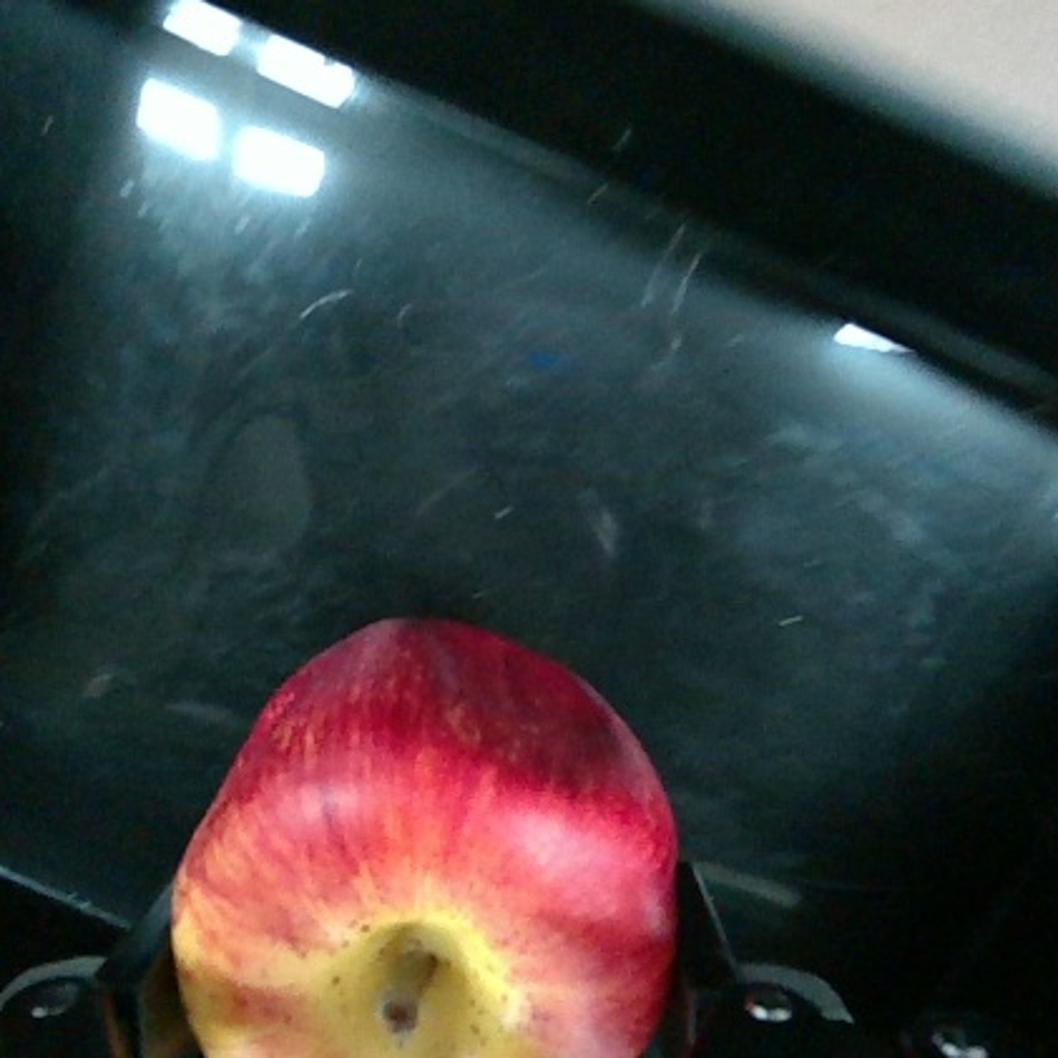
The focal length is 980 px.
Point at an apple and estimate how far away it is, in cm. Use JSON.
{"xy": [428, 888], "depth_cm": 11.3}
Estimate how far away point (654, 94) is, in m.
0.14
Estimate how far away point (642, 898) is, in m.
0.12
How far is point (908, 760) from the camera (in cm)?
23.0
